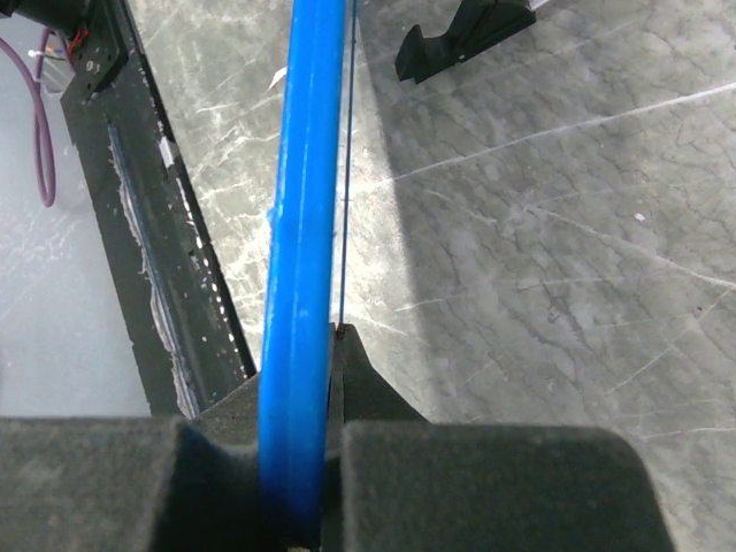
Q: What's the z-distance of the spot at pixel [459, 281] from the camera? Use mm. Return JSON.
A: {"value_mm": 274}
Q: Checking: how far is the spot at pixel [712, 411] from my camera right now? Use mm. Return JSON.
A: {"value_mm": 213}
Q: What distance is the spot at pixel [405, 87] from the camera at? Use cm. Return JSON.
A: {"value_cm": 29.7}
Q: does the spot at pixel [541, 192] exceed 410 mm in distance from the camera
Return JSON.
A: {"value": false}
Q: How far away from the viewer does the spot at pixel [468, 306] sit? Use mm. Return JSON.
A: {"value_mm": 271}
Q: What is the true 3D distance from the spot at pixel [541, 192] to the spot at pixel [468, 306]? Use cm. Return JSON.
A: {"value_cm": 6.9}
